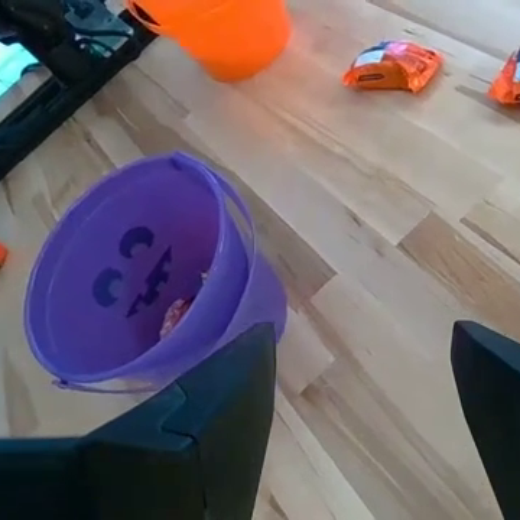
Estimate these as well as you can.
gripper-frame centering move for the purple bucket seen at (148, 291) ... left 156 mm / down 97 mm
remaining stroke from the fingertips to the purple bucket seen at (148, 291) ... 246 mm
